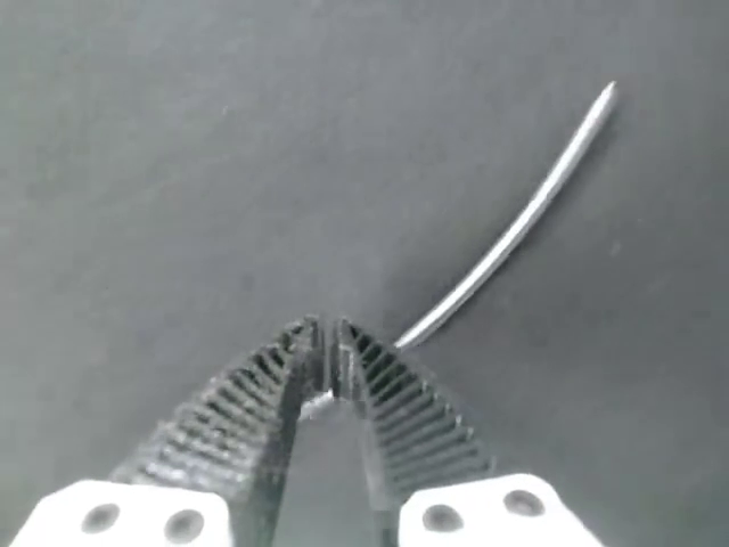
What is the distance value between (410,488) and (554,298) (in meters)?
0.076

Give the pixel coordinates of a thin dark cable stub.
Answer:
(513, 228)

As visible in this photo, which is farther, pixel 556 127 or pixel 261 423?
pixel 556 127

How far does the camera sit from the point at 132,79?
5.97 inches

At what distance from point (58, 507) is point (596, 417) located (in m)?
0.125

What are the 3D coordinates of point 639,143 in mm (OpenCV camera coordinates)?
(71, -31, 131)

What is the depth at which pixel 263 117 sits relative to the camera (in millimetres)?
146

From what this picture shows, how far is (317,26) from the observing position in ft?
0.463

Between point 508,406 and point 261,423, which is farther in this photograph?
point 508,406

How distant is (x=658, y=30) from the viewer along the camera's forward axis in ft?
0.419

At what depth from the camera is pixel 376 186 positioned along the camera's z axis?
5.63 inches

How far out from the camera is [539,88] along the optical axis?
134 millimetres

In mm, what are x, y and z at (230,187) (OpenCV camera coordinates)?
(-37, -23, 150)

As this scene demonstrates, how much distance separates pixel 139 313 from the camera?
159 mm

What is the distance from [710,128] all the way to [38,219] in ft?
0.625

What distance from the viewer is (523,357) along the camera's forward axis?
141 mm

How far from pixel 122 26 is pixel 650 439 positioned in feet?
0.611

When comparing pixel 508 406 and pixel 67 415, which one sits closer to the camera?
pixel 508 406
